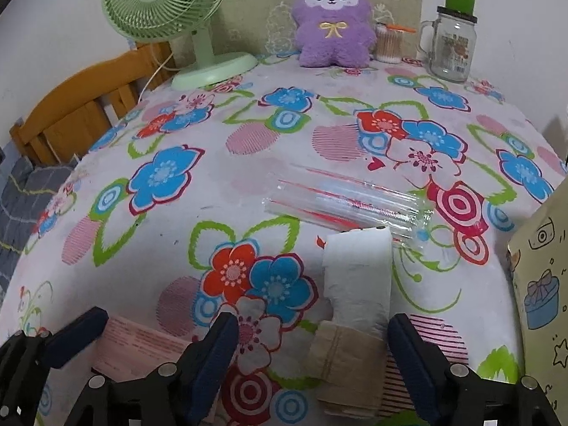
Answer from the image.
Is the measured width of the white tissue at (x=358, y=257) below 17mm? Write 1 for yes and 0 for no.
0
In camera terms, the target is the purple plush toy at (x=323, y=37): what left/right, up/down and forward/back move should the white tissue at (x=358, y=257) make to get there?
6mm to the left, then 344mm up, then 183mm forward
What is the depth of the beige cloth at (x=349, y=358) relative to the purple plush toy at (x=323, y=37), as seen from the camera: closer or farther?
Closer
Using the beige cloth at (x=349, y=358) as the anchor, which vertical direction in the image is the white tissue at (x=358, y=257)? Answer up or down.
Up
